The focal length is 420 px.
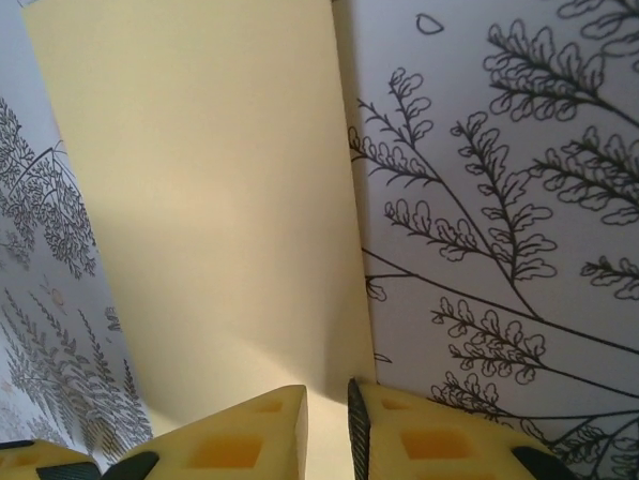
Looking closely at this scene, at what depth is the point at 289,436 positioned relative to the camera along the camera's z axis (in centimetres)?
6.7

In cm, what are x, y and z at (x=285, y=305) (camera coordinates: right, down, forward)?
(-0.8, 1.5, 9.4)

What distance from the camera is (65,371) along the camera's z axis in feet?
0.639

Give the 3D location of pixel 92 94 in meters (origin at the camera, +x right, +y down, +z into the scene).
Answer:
(-0.059, -0.037, 0.109)

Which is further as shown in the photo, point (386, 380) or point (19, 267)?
point (19, 267)

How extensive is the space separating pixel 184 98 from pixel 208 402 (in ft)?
0.292

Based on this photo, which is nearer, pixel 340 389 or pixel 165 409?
pixel 340 389

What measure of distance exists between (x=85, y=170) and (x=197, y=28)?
0.214ft

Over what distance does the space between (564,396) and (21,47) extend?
16.0 centimetres

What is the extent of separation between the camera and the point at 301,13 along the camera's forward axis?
0.069m

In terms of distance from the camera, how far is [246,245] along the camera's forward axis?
0.308ft

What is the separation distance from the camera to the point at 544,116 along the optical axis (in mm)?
55

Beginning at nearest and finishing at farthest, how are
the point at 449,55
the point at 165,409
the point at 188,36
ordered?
1. the point at 449,55
2. the point at 188,36
3. the point at 165,409

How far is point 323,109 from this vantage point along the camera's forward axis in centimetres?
7.3

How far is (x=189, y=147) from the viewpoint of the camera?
0.306 feet

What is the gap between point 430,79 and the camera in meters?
0.062

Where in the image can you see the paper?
(208,199)

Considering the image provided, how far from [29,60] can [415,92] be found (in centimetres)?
11.9
